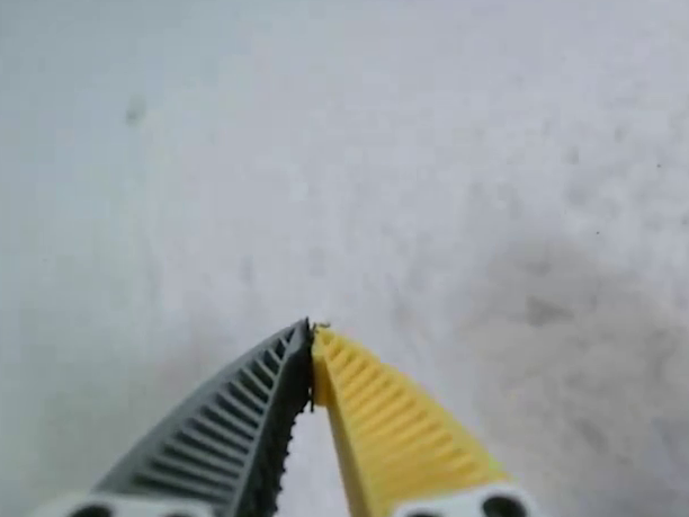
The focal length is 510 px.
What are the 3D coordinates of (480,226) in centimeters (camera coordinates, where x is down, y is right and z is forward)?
(-1.3, 5.8, 21.6)

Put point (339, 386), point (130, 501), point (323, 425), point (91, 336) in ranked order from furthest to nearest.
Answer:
point (91, 336) > point (323, 425) > point (339, 386) > point (130, 501)

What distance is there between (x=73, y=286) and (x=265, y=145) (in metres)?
0.11

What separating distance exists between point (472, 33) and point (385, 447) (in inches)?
9.70

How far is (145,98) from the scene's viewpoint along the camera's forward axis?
11.05 inches

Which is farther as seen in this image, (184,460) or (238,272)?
(238,272)

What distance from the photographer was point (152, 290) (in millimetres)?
221

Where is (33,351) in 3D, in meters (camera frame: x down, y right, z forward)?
(0.039, -0.130, 0.214)

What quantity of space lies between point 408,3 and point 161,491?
0.29m

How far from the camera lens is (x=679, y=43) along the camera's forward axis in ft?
0.82

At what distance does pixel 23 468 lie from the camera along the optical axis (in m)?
0.19

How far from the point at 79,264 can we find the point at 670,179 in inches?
10.27

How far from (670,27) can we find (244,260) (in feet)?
0.80

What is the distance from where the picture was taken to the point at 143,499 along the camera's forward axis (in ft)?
0.25

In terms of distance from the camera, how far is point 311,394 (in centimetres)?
12.1

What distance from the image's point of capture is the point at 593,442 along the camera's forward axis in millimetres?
171

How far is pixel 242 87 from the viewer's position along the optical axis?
275 millimetres

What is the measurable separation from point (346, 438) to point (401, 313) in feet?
0.35

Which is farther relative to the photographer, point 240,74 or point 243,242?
point 240,74

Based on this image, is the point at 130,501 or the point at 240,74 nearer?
the point at 130,501

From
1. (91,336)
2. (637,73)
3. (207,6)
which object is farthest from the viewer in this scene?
(207,6)

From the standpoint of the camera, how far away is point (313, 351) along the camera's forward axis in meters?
0.12

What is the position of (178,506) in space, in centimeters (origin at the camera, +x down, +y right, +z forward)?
(3.7, -2.5, 7.6)
